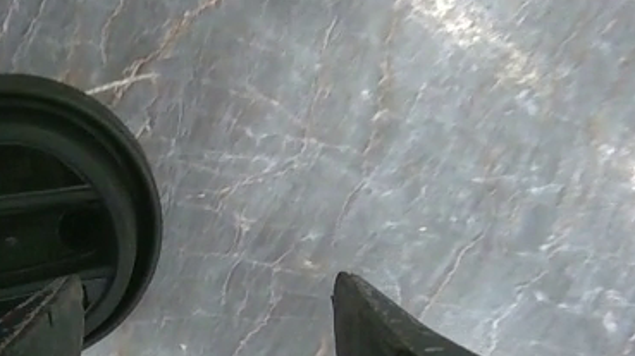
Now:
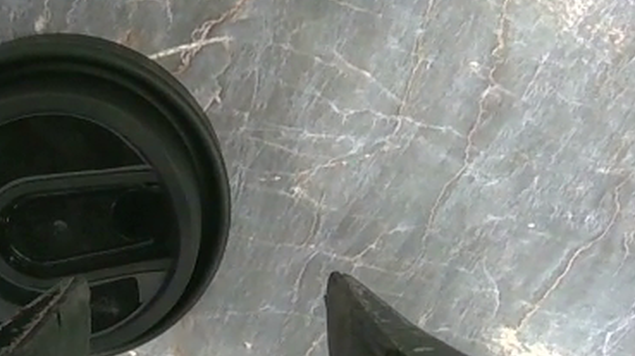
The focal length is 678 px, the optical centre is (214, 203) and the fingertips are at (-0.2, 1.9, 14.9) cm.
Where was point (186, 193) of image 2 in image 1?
[122, 210]
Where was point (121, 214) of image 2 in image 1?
[65, 229]
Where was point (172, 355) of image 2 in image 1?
out of view
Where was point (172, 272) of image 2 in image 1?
[112, 280]
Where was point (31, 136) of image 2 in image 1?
out of view
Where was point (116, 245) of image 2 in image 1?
[61, 257]
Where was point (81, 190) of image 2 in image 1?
[30, 208]
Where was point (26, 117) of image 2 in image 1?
out of view
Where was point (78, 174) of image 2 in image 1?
[27, 195]
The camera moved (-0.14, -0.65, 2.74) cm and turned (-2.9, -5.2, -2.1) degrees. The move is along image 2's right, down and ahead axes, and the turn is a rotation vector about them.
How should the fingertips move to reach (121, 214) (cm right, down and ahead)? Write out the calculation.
Same point in image 1: (65, 229)
Lens distortion: small
Without the rotation = (65, 229) rotated by (2.9, 5.2, 2.1) degrees = (128, 190)
Parallax in y = 190 - 214 = -24 px
Pixels from centre = 190 - 203 = -13 px
Depth = (focal length · move down - pixels from centre · move ahead) / parallax = (678 · (-0.65) - (-13) · 2.74) / (-24) = (-440.7 - (-35.62)) / (-24) = -405.08 / (-24) = 16.9 cm
Right of the camera = (x - centre x) · depth / focal length = (121 - 214) · 16.9 / 678 = -2.3 cm
Down from the camera = (y - centre y) · depth / focal length = (214 - 203) · 16.9 / 678 = 0.3 cm
From the fingertips = (right, down, depth) - fingertips = (-2.3, 0.3, 16.9) - (-0.2, 1.9, 14.9) = (-2.1, -1.6, 2.0) cm
Between the fingers? no
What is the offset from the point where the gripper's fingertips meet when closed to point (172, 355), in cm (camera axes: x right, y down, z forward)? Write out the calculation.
Same point in image 1: out of view, so can't triangulate
Estimated depth ≈ 21.7 cm
Right of the camera = (x - centre x) · depth / focal length = (172 - 214) · 21.7 / 678 = -1.3 cm
Down from the camera = (y - centre y) · depth / focal length = (355 - 203) · 21.7 / 678 = 4.9 cm
From the fingertips = (right, down, depth) - fingertips = (-1.3, 4.9, 21.7) - (-0.2, 1.9, 14.9) = (-1.1, 3.0, 6.8) cm
Between the fingers? no
